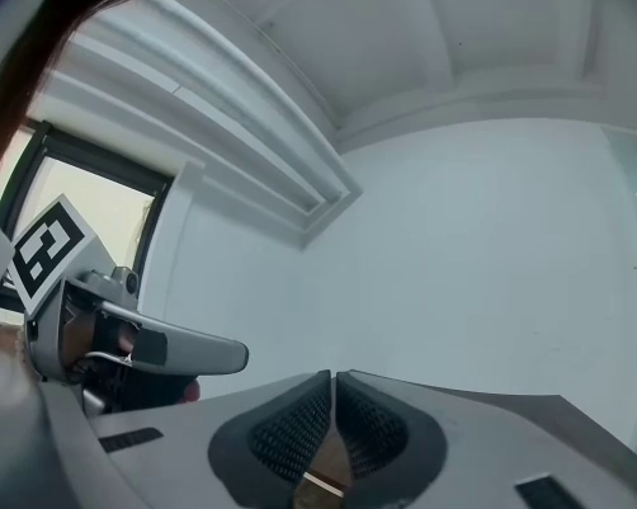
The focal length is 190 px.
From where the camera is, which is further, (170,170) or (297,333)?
(297,333)

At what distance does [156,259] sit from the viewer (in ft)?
2.799

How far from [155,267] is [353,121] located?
7.400ft

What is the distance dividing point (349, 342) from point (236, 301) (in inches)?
31.99

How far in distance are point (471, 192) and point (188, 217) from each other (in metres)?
1.755

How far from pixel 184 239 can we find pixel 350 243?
1118 mm

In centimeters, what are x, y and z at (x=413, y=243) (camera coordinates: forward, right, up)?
(118.0, 61.8, 8.4)

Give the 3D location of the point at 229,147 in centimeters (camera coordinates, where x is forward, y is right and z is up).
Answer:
(113.9, -58.4, 70.6)

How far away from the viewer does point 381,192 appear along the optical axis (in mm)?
1439

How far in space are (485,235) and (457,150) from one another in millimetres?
710

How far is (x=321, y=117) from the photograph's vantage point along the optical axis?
1.926 meters

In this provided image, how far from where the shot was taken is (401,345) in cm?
102.2

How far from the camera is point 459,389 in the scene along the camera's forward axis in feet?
2.443

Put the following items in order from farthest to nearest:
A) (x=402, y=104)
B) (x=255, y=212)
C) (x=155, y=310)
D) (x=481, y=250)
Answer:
(x=402, y=104) → (x=255, y=212) → (x=481, y=250) → (x=155, y=310)

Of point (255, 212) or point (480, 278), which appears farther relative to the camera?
point (255, 212)

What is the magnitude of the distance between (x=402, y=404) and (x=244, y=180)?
1484 millimetres

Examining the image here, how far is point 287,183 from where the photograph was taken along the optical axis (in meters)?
1.496

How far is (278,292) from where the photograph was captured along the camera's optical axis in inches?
57.36

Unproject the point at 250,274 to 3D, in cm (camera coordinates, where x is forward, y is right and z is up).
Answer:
(128.9, -47.1, -13.5)

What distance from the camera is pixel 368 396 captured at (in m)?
0.068

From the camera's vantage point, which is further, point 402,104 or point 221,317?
point 402,104

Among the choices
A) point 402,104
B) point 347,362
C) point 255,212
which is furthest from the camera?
point 402,104

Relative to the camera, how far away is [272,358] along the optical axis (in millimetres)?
1327
